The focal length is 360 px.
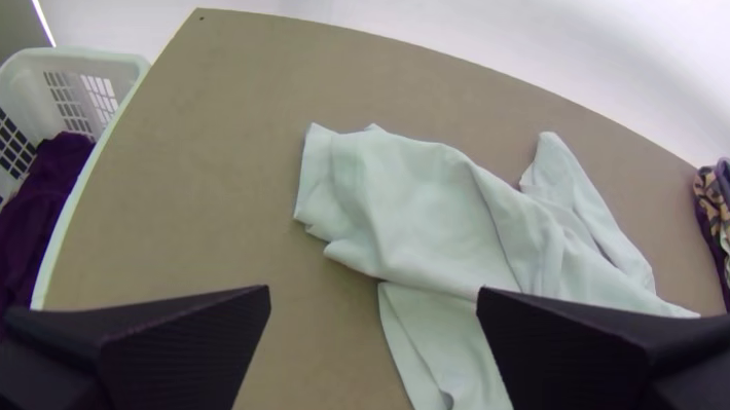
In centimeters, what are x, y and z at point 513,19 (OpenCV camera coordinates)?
(21.5, -27.2, 43.3)

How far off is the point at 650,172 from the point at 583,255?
329 mm

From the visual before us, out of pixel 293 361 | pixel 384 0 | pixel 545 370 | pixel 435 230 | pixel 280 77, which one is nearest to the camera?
pixel 545 370

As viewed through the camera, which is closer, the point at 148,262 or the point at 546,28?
the point at 148,262

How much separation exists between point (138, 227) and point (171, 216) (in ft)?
0.120

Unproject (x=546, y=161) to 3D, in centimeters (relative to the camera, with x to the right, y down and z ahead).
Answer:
(21.8, -5.2, 38.6)

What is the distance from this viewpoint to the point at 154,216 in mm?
296

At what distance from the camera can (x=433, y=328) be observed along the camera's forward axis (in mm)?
295

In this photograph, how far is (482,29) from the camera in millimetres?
459

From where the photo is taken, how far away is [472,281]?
0.917 feet

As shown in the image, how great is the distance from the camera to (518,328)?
0.081m

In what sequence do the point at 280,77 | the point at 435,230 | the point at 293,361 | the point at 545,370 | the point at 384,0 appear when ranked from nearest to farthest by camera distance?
the point at 545,370, the point at 293,361, the point at 435,230, the point at 280,77, the point at 384,0

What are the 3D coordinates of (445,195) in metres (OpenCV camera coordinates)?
(0.072, -0.008, 0.313)

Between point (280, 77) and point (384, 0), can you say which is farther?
point (384, 0)

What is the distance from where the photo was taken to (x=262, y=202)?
0.322 meters

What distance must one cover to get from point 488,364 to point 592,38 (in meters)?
0.492

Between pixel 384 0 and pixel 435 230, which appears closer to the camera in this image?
pixel 435 230

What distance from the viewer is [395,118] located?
1.281ft

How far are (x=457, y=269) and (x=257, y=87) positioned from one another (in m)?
0.290

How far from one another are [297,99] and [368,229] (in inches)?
7.35

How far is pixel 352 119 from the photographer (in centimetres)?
38.0

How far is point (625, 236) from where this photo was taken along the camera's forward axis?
37.6 centimetres

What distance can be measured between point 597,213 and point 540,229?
15.6 cm
